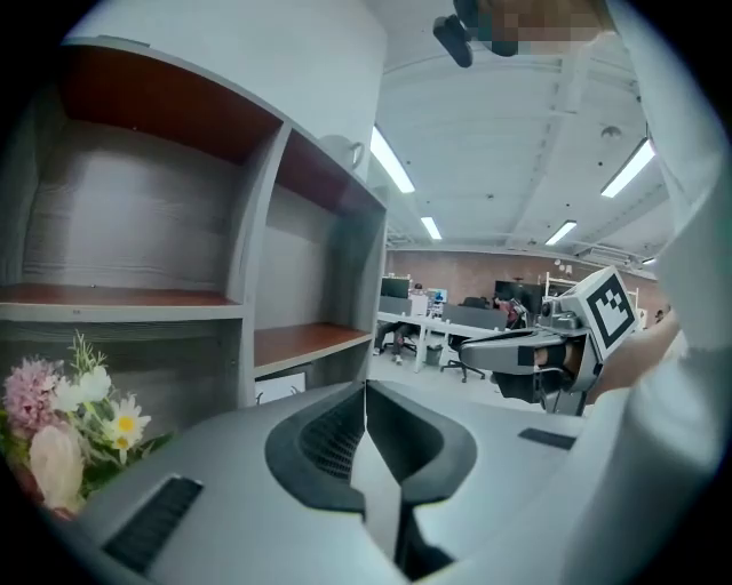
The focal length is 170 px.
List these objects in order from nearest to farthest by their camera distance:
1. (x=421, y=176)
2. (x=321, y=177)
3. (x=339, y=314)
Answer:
(x=321, y=177) → (x=339, y=314) → (x=421, y=176)

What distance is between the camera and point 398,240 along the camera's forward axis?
4462mm

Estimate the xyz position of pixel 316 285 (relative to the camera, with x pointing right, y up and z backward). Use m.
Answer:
(-0.109, 0.020, -0.383)

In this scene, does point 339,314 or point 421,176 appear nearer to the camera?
point 339,314

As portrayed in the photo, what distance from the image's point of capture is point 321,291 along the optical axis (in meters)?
0.400

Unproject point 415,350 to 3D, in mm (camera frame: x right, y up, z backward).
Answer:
(919, -1008, -2939)

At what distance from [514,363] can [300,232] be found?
38.9cm

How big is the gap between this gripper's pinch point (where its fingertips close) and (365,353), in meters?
0.269

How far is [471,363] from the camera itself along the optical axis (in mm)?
156

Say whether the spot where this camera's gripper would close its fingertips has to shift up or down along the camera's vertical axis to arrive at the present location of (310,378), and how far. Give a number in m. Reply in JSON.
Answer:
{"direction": "down", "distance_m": 0.158}

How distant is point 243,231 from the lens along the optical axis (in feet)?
0.503

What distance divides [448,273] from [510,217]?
1964 mm

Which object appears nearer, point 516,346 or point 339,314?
point 516,346

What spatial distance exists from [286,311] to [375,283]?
19.0 cm

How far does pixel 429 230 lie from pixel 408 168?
1589mm

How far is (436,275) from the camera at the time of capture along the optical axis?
4.339m

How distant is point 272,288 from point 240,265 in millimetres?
154

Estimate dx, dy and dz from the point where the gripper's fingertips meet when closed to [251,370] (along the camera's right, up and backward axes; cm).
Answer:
(-12.4, -2.5, -4.0)

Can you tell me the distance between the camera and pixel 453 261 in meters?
4.118

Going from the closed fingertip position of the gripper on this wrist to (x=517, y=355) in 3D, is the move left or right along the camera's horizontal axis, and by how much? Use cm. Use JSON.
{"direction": "right", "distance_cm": 13.6}

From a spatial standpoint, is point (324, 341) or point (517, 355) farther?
point (324, 341)

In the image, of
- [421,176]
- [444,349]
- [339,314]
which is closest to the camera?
[339,314]

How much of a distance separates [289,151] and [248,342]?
24.3 centimetres

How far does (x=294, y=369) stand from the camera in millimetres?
330

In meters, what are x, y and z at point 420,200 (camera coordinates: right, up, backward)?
(1.028, 1.725, -2.865)

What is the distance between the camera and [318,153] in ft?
0.629

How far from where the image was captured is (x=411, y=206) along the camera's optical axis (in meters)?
3.012
